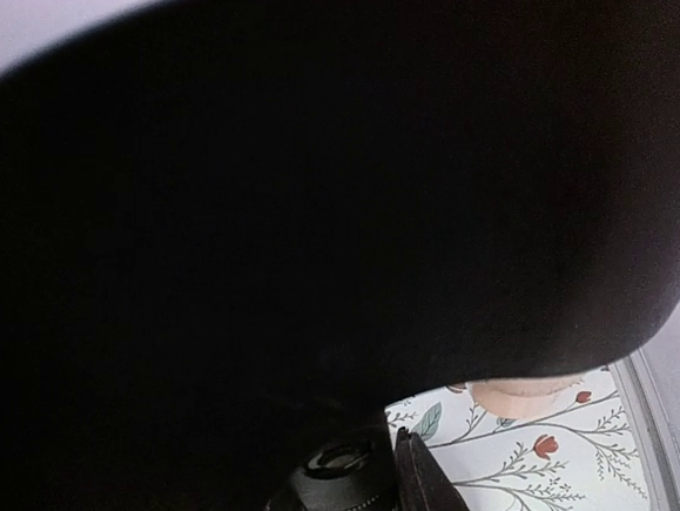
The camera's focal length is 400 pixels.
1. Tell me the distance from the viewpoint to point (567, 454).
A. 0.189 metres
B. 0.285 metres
A
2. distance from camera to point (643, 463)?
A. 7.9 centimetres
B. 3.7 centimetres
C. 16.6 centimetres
C
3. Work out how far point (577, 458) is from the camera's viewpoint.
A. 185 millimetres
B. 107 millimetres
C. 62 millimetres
A
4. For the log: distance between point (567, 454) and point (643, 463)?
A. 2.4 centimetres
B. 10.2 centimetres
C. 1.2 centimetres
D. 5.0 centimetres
D
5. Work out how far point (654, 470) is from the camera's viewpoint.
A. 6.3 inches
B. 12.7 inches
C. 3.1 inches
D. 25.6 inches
A
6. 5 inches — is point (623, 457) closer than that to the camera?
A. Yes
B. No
B
